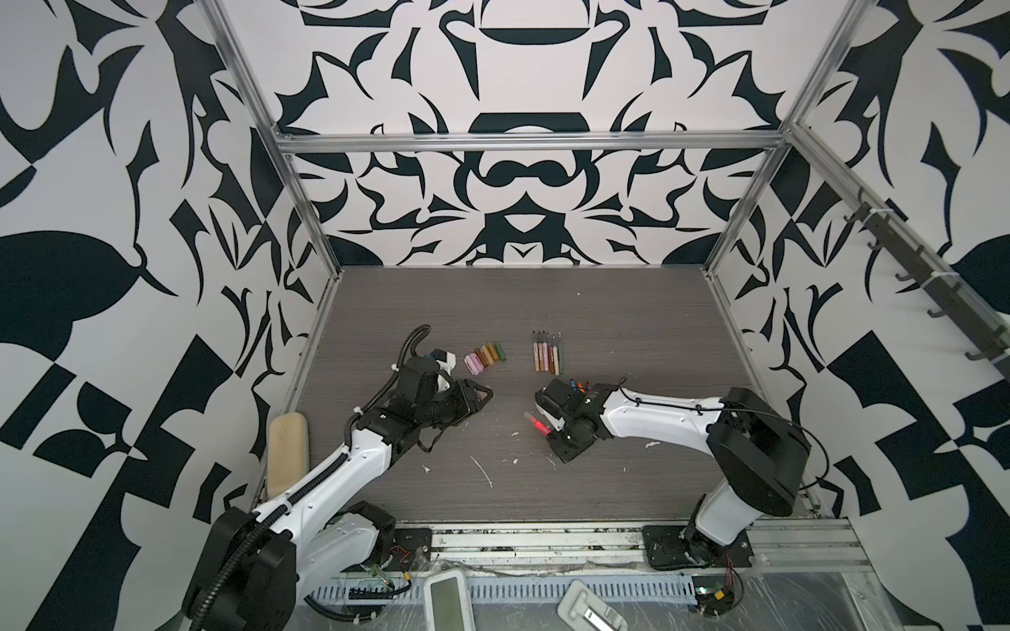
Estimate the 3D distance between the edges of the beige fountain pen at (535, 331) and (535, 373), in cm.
11.7
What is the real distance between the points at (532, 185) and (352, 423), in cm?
74.9
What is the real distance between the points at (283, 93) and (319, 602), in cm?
101.6
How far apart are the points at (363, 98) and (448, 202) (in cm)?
31.9
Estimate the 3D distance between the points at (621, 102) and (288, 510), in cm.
96.4
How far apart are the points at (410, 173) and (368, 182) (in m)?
0.118
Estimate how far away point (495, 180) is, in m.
1.051
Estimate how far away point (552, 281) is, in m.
1.255
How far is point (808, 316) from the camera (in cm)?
88.3
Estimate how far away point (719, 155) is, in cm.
100.2
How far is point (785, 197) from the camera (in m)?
0.979
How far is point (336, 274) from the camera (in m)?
1.253
